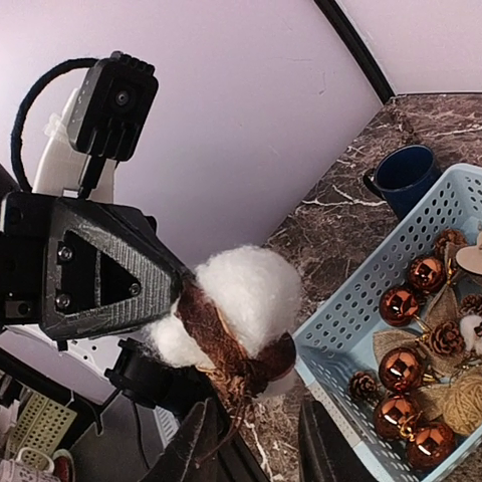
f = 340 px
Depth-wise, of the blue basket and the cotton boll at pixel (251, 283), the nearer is the cotton boll.
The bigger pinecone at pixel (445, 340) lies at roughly 0.29 m from the camera.
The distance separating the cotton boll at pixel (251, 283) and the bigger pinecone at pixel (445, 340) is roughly 0.28 m.
